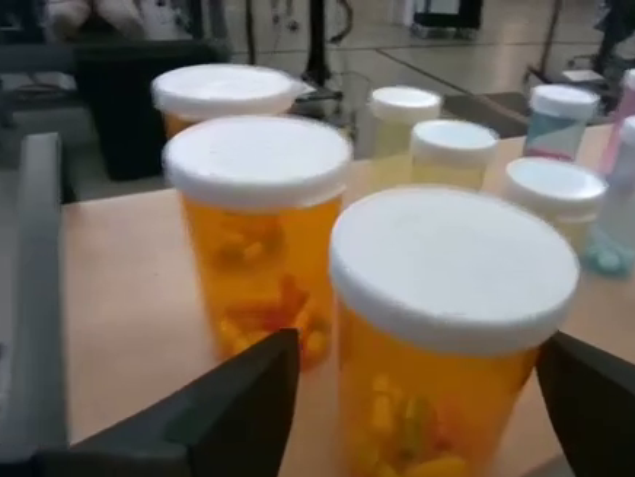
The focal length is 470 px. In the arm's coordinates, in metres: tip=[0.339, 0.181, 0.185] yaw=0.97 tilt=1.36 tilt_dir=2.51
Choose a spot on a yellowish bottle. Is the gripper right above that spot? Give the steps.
Yellowish bottle: pixel (455, 270)
Where the gripper would land: (420, 349)
Gap right in the image ≈ -0.001 m
Gap up in the image ≈ -0.013 m (as if seen from straight overhead; perspective puts the point's pixel above the landing spot)
Image right, in the arm's axes = (cos(yaw), sin(yaw)) = (cos(0.97), sin(0.97)) = (0.565, 0.825)
Image up, in the arm's axes = (-sin(yaw), cos(yaw)) = (-0.825, 0.565)
Move = gap right · image right + gap up · image up = -0.001 · (0.565, 0.825) + (-0.013) · (-0.825, 0.565) = (0.010, -0.008) m
Goal = tip + move = (0.339, 0.181) + (0.010, -0.008) = (0.349, 0.173) m
Length of the move = √(0.010² + (-0.008)²) = 0.013 m
Lined up (within 0.02 m)? 0.013 < 0.02, so yes
